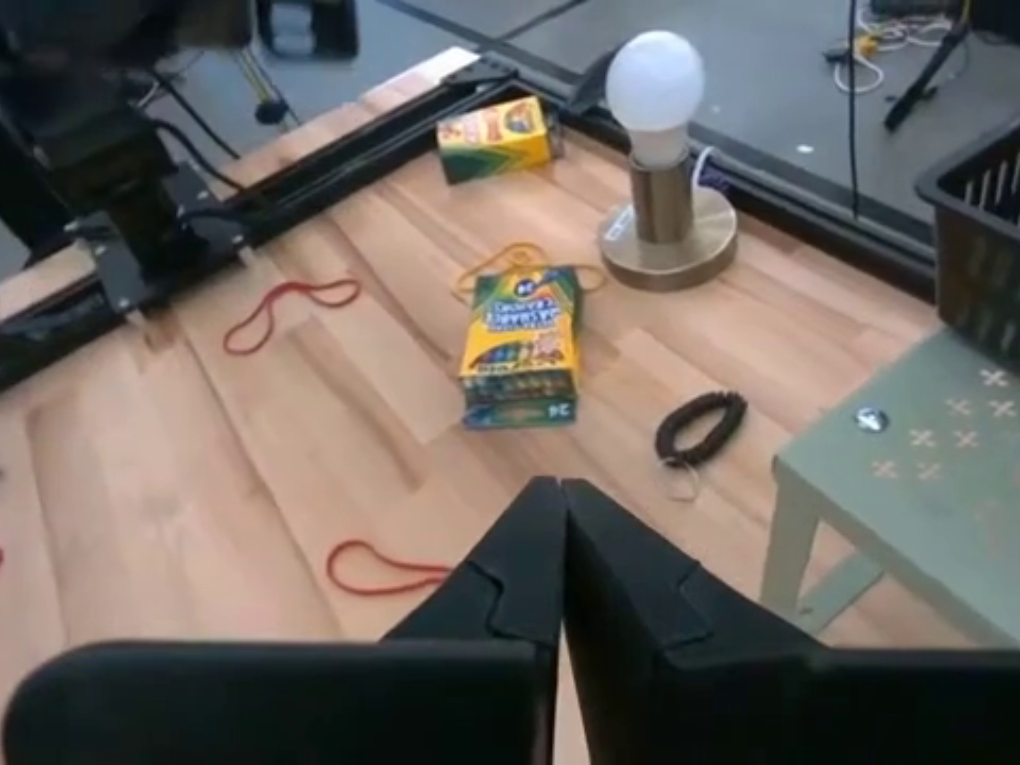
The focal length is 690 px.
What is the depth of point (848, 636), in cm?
30.5
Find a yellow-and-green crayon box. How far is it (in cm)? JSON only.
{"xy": [498, 139], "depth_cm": 60.5}
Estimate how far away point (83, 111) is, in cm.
49.1
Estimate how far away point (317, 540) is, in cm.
40.3
